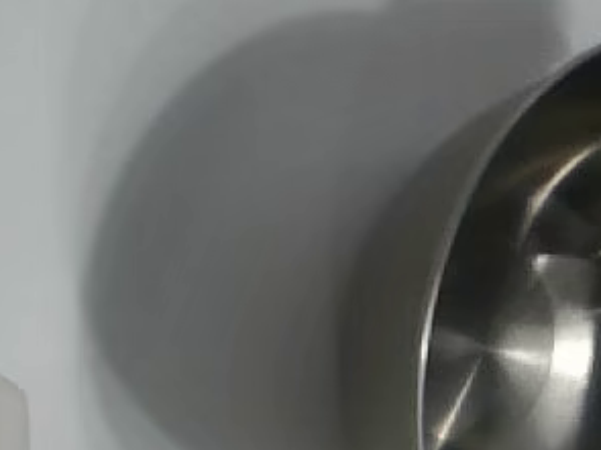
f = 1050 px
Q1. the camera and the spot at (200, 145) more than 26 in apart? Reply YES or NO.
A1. NO

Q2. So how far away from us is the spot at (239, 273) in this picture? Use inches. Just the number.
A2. 14.1

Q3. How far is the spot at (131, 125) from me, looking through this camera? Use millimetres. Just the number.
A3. 338

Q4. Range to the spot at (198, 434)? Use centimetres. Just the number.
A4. 35.1

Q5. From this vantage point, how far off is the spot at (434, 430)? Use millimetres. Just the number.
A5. 372

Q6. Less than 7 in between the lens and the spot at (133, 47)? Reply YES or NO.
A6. NO

